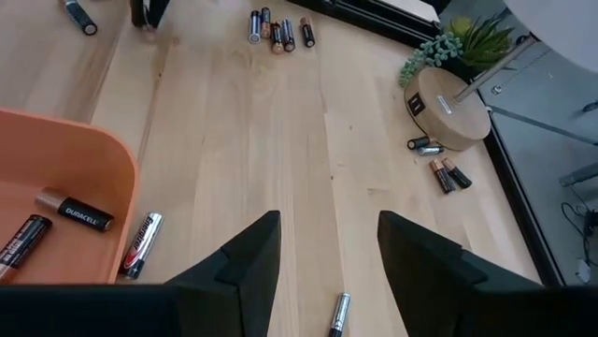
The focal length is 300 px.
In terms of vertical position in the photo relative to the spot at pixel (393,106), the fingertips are further down.
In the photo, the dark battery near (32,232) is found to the left of the gripper.
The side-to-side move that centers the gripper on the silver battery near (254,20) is 7.2 cm left.
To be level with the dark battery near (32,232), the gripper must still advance 7.7 cm.
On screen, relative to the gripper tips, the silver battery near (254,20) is higher.
